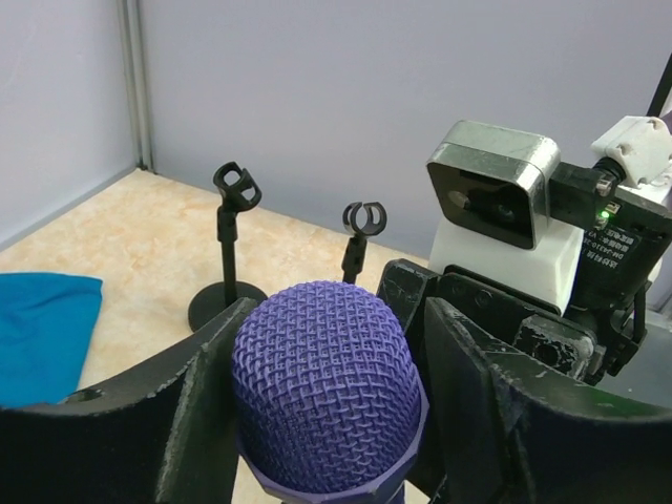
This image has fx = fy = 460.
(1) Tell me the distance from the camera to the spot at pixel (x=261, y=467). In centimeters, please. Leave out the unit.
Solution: 10.3
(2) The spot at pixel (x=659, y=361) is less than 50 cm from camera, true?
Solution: No
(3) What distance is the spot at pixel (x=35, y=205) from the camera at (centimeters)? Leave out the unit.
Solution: 73.0
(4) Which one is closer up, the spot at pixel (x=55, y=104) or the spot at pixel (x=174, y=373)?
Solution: spot at pixel (x=174, y=373)
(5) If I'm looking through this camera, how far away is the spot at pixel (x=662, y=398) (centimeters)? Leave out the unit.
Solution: 61.4
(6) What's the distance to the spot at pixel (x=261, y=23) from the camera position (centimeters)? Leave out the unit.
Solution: 72.8
